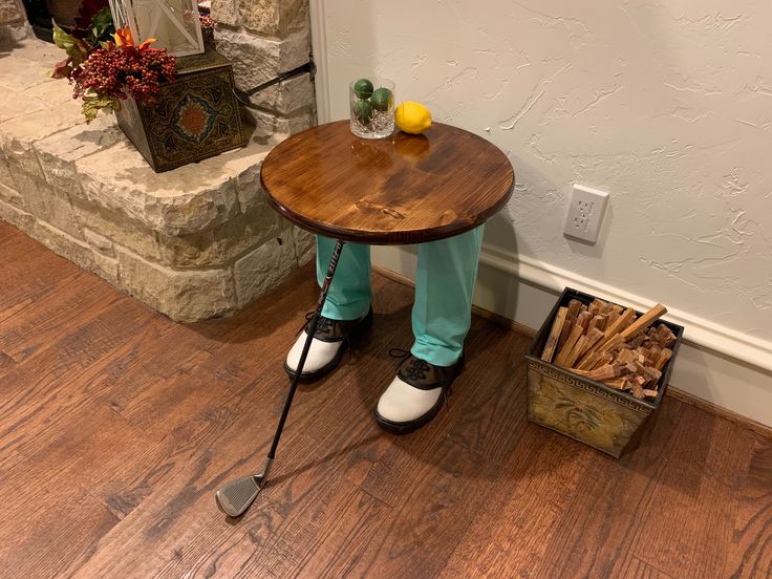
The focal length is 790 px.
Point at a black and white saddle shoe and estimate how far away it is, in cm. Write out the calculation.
Position in the image: (325, 345)
Edges: (287, 373), (371, 312)
Size in the image = √((371 − 287)² + (373 − 312)²) = 104 px
Real size ≈ 21.4 cm
Distance from the camera = focal length × real size / size in the image = 790 × 21.4 / 104 = 162.6 cm
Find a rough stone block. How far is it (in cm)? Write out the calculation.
Position in the image: (158, 191)
Edges: (77, 170), (238, 206)
Size in the image = √((238 − 77)² + (206 − 170)²) = 165 px
Real size ≈ 33.2 cm
Distance from the camera = focal length × real size / size in the image = 790 × 33.2 / 165 = 159.0 cm
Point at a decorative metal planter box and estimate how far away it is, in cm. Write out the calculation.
Position in the image: (586, 397)
Edges: (526, 357), (641, 426)
Size in the image = √((641 − 526)² + (426 − 357)²) = 134 px
Real size ≈ 24.2 cm
Distance from the camera = focal length × real size / size in the image = 790 × 24.2 / 134 = 142.7 cm
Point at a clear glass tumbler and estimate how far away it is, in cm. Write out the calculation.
Position in the image: (372, 107)
Edges: (370, 77), (374, 137)
Size in the image = √((374 − 370)² + (137 − 77)²) = 60 px
Real size ≈ 11.0 cm
Distance from the camera = focal length × real size / size in the image = 790 × 11.0 / 60 = 144.8 cm
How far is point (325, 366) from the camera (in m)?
1.613
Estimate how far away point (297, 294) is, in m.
1.855
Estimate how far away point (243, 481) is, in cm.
139.5
